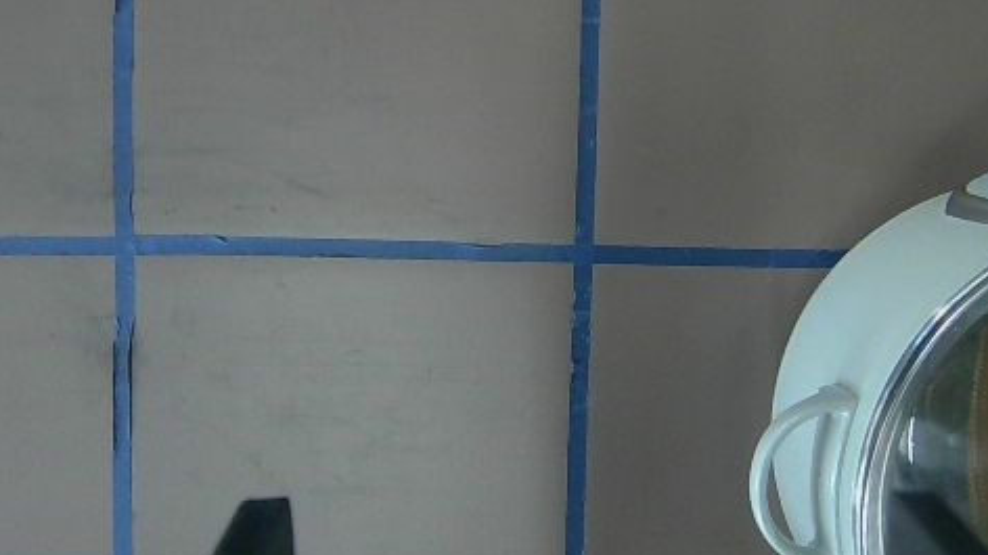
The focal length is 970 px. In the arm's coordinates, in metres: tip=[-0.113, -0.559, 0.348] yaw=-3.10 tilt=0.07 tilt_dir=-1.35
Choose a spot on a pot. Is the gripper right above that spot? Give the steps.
Pot: pixel (976, 359)
Spot straight below the gripper: (538, 253)
Offset right in the image ≈ 0.215 m
Offset up in the image ≈ -0.051 m
Image right, in the arm's axes = (cos(yaw), sin(yaw)) = (cos(-3.10), sin(-3.10)) = (-0.999, -0.042)
Image up, in the arm's axes = (-sin(yaw), cos(yaw)) = (0.042, -0.999)
Move = offset right × image right + offset up × image up = 0.215 × (-0.999, -0.042) + (-0.051) × (0.042, -0.999) = (-0.217, 0.042) m
Target = tip + move = (-0.113, -0.559) + (-0.217, 0.042) = (-0.330, -0.517) m
Distance to move = √((-0.217)² + 0.042²) = 0.221 m
Lined up (within 0.02 m)? 0.221 ≥ 0.02, so no
